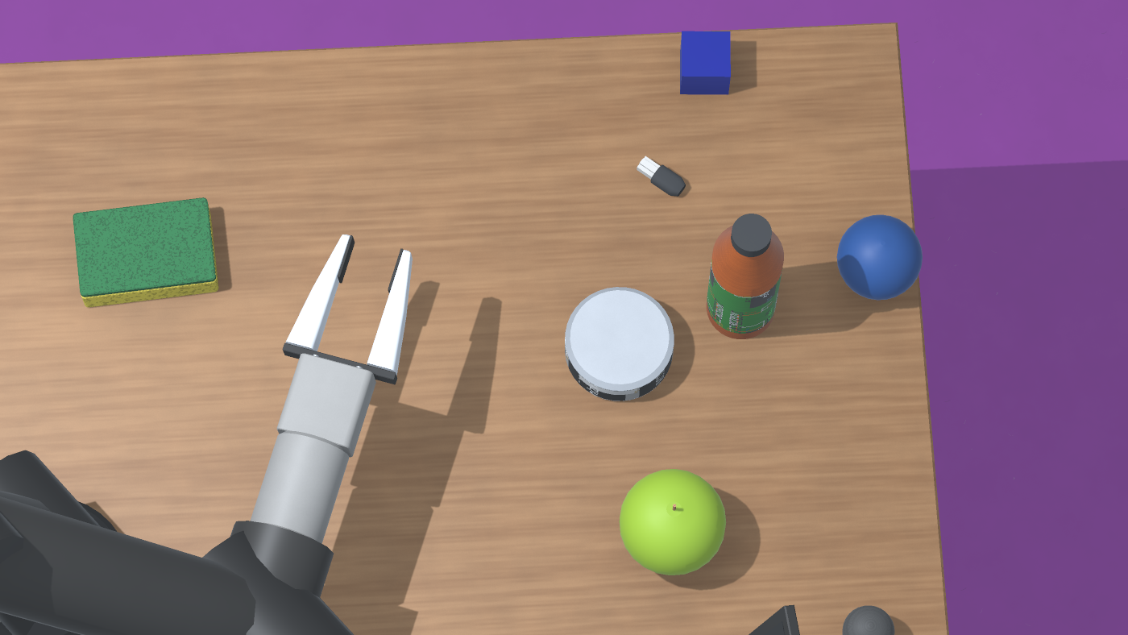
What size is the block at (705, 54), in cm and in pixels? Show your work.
Real size ≈ 5.0 cm
Edge pixels: (705, 31), (705, 93)
Apparent size = 93 - 31 = 62 px
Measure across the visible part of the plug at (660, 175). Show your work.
Real size ≈ 4.1 cm
Edge pixels: (640, 162), (682, 190)
Apparent size = √((682 - 640)² + (190 - 162)²) = 50 px
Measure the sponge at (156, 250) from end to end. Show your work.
Real size ≈ 10.8 cm
Edge pixels: (77, 260), (213, 244)
Apparent size = √((213 - 77)² + (260 - 244)²) = 137 px
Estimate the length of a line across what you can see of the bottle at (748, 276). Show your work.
Real size ≈ 5.3 cm
Edge pixels: (709, 271), (779, 281)
Apparent size = √((779 - 709)² + (281 - 271)²) = 71 px
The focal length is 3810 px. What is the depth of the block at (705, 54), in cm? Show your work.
Distance = focal length × real size / apparent size = 3810 × 5.0 / 62 = 307.3 cm
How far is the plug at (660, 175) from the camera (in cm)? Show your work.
Distance = focal length × real size / apparent size = 3810 × 4.1 / 50 = 312.4 cm
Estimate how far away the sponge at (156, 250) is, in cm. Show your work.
Distance = focal length × real size / apparent size = 3810 × 10.8 / 137 = 300.4 cm
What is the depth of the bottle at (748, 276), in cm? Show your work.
Distance = focal length × real size / apparent size = 3810 × 5.3 / 71 = 284.4 cm
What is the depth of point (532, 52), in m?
3.072
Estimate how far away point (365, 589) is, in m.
2.932
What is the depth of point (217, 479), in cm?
295.9
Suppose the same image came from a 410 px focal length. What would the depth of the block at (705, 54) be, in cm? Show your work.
Distance = focal length × real size / apparent size = 410 × 5.0 / 62 = 33.1 cm
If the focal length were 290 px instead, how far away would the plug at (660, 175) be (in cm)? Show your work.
Distance = focal length × real size / apparent size = 290 × 4.1 / 50 = 23.8 cm
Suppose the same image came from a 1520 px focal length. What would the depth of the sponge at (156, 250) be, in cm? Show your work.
Distance = focal length × real size / apparent size = 1520 × 10.8 / 137 = 119.8 cm
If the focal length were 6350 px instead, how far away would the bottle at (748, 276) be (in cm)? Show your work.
Distance = focal length × real size / apparent size = 6350 × 5.3 / 71 = 474.0 cm
